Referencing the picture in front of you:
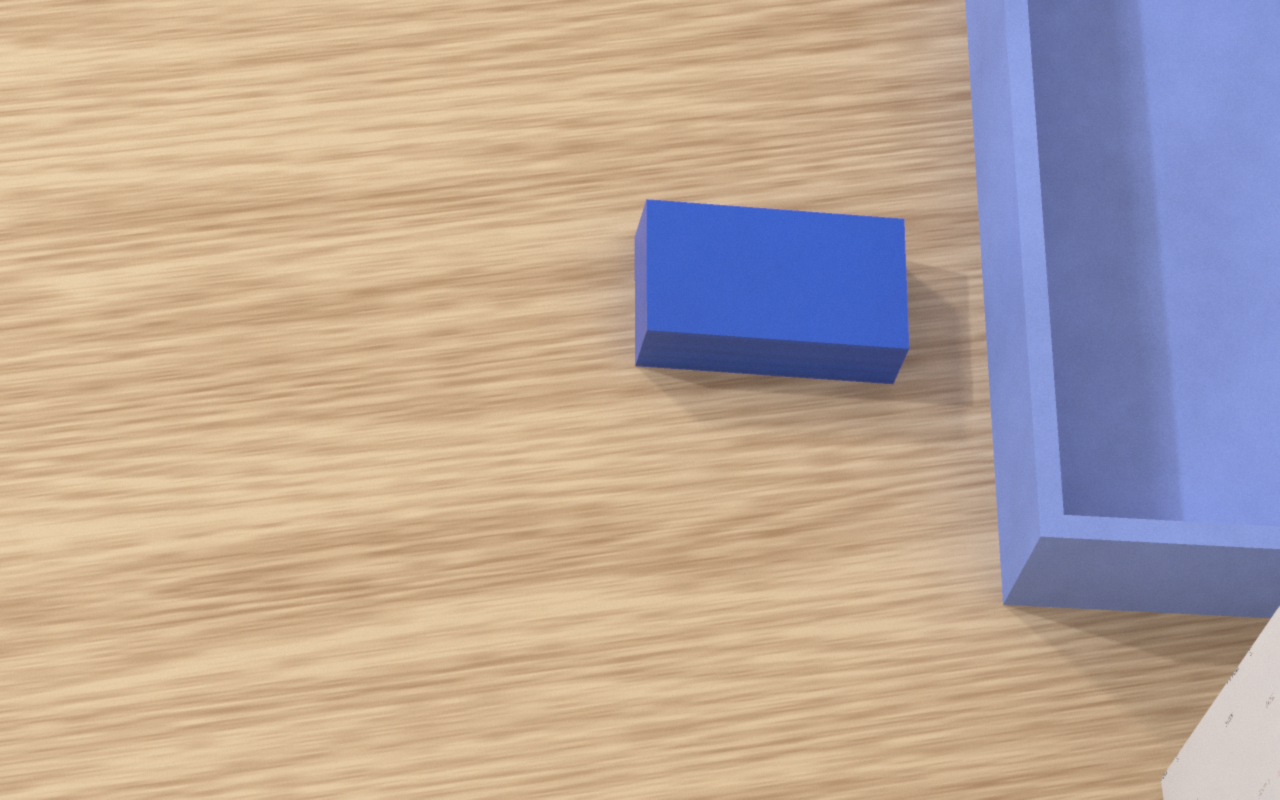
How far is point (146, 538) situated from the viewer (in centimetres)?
113.8

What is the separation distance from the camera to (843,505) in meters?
1.175

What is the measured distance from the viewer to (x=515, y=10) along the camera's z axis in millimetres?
1234

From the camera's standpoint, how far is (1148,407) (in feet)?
3.943

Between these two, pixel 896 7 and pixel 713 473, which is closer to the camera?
pixel 713 473

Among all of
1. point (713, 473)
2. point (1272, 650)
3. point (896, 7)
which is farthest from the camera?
point (896, 7)

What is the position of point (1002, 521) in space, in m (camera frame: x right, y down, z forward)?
(0.101, 0.034, 1.175)

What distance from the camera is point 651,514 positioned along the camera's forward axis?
1.165 m

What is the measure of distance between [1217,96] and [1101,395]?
0.112 m

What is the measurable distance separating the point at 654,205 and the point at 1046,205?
0.400 ft

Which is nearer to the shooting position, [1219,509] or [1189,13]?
[1219,509]

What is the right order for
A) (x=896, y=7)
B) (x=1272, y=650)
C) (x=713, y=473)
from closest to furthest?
(x=1272, y=650) < (x=713, y=473) < (x=896, y=7)

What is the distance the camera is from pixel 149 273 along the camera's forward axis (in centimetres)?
117.5

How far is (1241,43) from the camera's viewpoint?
49.81 inches

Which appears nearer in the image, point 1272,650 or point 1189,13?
point 1272,650

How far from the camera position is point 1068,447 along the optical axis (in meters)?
1.192

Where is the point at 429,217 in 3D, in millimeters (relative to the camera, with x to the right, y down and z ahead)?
(-60, -52, 1198)

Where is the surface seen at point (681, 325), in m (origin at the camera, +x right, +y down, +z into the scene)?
(0.012, -0.021, 1.169)

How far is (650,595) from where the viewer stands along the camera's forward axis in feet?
3.784

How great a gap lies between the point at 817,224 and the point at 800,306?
27mm

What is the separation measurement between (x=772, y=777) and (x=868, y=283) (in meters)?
0.146

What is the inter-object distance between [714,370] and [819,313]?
0.035 meters

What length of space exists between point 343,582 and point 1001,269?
20.8cm
